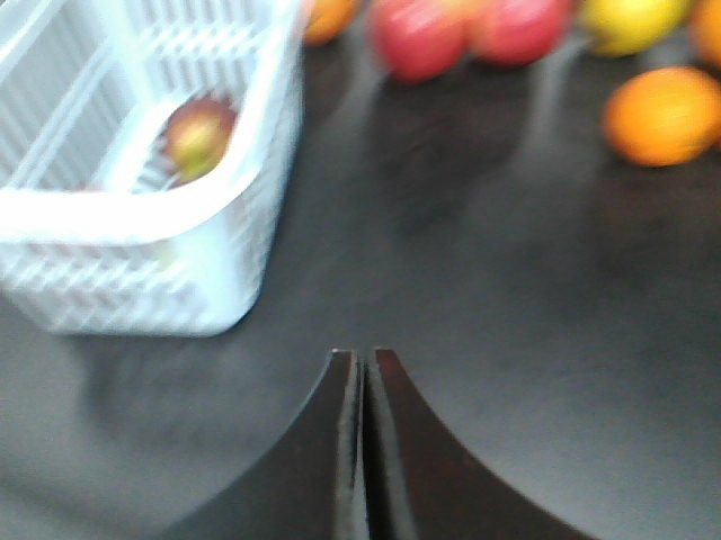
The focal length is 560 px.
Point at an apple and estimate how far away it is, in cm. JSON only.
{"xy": [417, 36], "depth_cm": 46.1}
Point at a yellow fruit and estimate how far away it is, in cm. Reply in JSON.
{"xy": [622, 27], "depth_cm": 47.0}
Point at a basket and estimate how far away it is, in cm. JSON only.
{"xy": [108, 252], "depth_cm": 30.5}
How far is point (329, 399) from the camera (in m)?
0.10
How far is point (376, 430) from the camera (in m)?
0.09
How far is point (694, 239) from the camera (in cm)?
43.1
